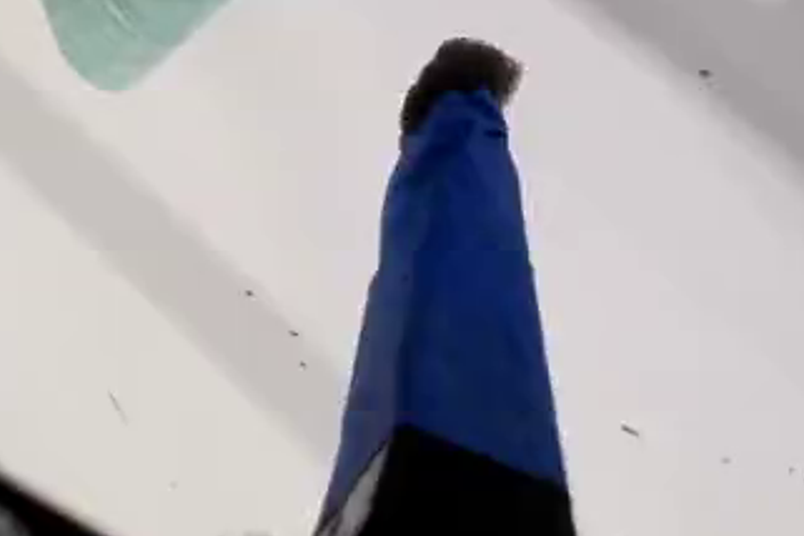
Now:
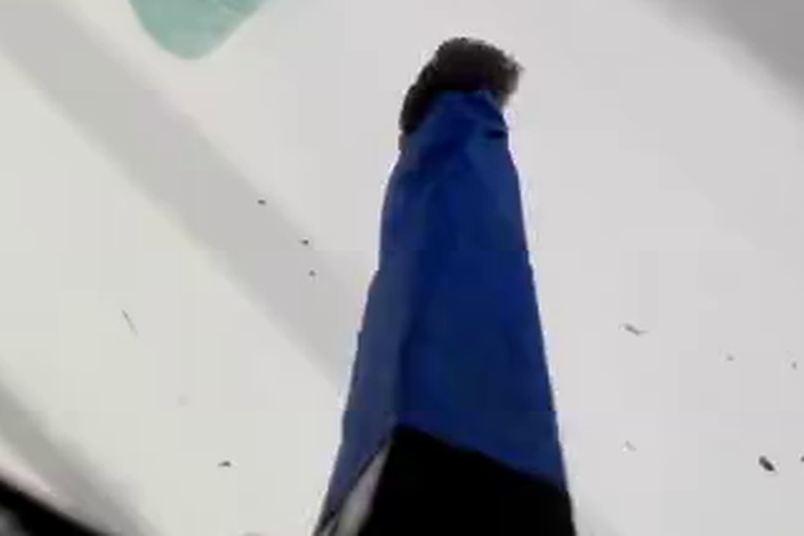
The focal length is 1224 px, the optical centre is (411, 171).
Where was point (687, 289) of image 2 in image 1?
[680, 394]
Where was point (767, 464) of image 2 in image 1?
out of view
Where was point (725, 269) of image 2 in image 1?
[718, 376]
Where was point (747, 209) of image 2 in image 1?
[739, 319]
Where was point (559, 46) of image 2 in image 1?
[547, 159]
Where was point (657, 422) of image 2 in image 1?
[653, 521]
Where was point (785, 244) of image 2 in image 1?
[777, 353]
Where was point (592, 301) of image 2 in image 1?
[585, 403]
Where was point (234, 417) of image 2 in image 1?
[227, 505]
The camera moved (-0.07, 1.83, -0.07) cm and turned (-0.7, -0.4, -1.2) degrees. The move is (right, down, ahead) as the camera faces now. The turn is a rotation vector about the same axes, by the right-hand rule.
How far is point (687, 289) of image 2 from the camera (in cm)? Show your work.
In image 1: (680, 394)
Lens distortion: small
Corrected for the turn = (680, 394) rotated by (0.7, 0.4, 1.2) degrees = (684, 385)
Parallax in y = 385 - 289 = 96 px
Pixels from centre = 385 - 171 = 214 px
Depth = (focal length * move down - pixels from centre * move ahead) / parallax = (1224 * 1.83 - 214 * (-0.07)) / 96 = (2239.92 - (-14.98)) / 96 = 2254.9 / 96 = 23.5 cm
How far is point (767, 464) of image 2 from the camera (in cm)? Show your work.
In image 1: out of view, so can't triangulate
Depth by eye ≈ 24.9 cm
